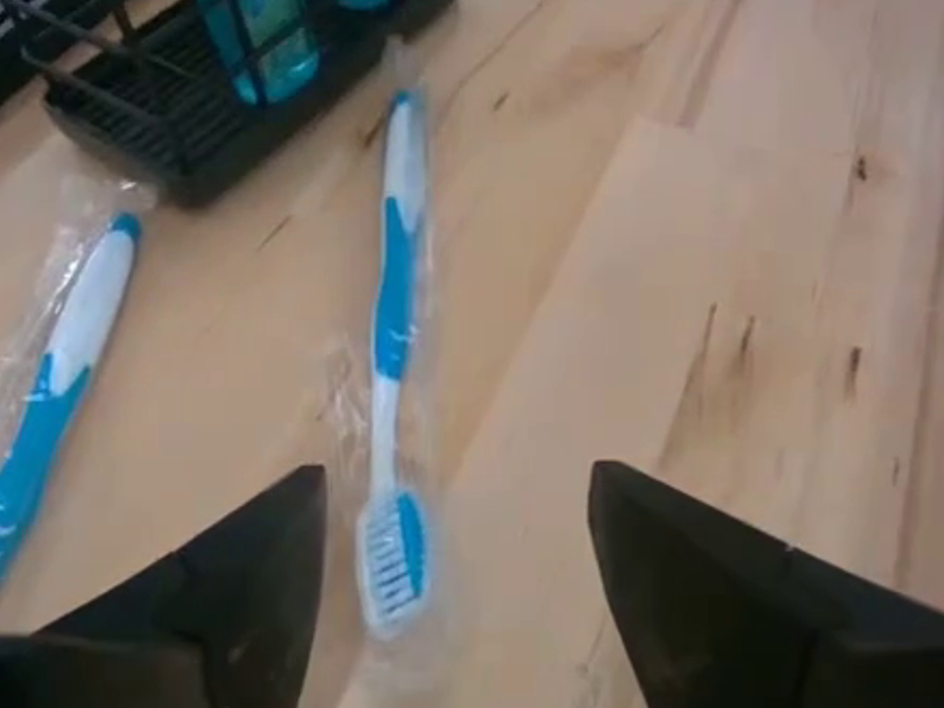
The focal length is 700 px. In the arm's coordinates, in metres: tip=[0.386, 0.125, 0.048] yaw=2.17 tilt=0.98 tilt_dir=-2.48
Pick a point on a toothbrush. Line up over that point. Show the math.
Toothbrush: at (391, 524)
Going straight down, the gripper lands at: (473, 599)
Offset right in the picture: about -0.017 m
Offset up in the picture: about 0.011 m
Picture right, in the arm's axes = (cos(yaw), sin(yaw)) = (cos(2.17), sin(2.17)) = (-0.564, 0.826)
Picture up, in the arm's axes = (-sin(yaw), cos(yaw)) = (-0.826, -0.564)
Move = offset right * picture right + offset up * picture up = -0.017 * (-0.564, 0.826) + 0.011 * (-0.826, -0.564) = (0.001, -0.020) m
New position = tip + move = (0.386, 0.125) + (0.001, -0.020) = (0.387, 0.105) m
Length of the move = sqrt(0.001^2 + (-0.020)^2) = 0.02002 m
Lined up before the move (within 0.02 m)? 0.02002 >= 0.02, so no
